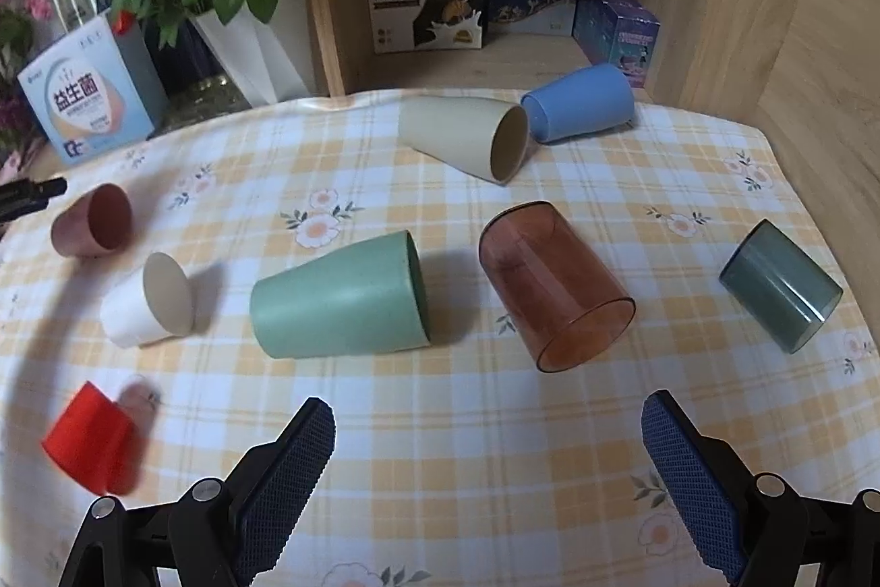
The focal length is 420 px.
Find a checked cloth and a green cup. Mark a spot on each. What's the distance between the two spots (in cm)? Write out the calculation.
Checked cloth: pixel (491, 519), depth ≈ 21.1 cm
Green cup: pixel (340, 300), depth ≈ 22.1 cm
Difference in the image plane ≈ 15.0 cm
Depth difference = 22.1 - 21.1 = 1.0 cm
Total distance = √(difference in the image plane² + depth difference²) = √(15.0² + 1.0²) = 15.0 cm
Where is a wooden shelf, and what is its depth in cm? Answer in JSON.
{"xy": [491, 47], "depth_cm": 58.5}
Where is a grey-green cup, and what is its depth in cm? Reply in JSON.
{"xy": [781, 297], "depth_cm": 25.4}
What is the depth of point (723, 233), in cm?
34.4
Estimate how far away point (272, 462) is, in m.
0.078
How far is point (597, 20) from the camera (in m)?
0.508
